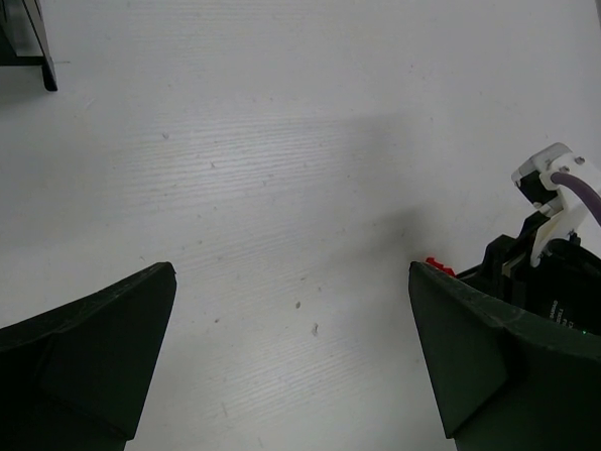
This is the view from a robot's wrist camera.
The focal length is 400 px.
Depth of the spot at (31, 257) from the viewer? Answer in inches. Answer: 10.2 in
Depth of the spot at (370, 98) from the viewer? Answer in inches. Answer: 15.1 in
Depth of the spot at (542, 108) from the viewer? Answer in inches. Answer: 19.6 in
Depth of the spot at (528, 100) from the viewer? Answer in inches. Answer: 19.2 in
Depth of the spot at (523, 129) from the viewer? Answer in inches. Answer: 18.9 in
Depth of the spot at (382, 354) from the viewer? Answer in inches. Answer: 14.6 in
